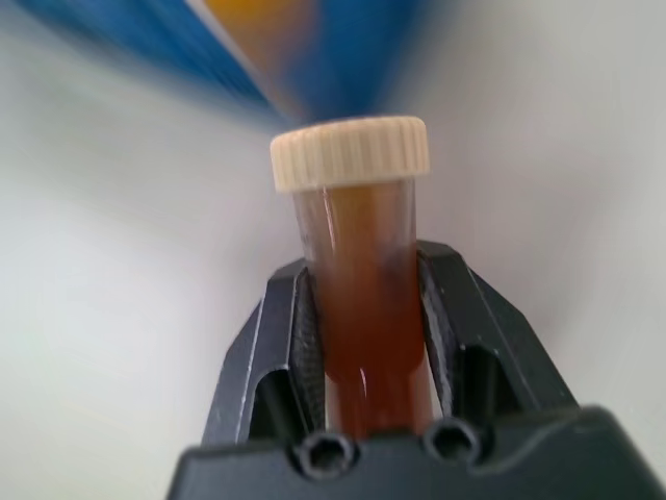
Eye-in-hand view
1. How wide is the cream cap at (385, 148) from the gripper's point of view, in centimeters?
1.2 centimeters
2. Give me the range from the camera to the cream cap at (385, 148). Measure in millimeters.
It's roughly 75 millimeters from the lens.
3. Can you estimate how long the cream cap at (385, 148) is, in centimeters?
Looks like 3.1 centimeters.
